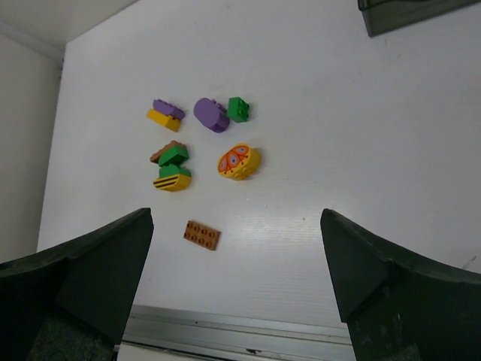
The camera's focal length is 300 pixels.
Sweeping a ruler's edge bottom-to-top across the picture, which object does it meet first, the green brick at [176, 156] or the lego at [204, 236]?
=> The lego
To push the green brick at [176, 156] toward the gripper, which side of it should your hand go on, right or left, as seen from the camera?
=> Left
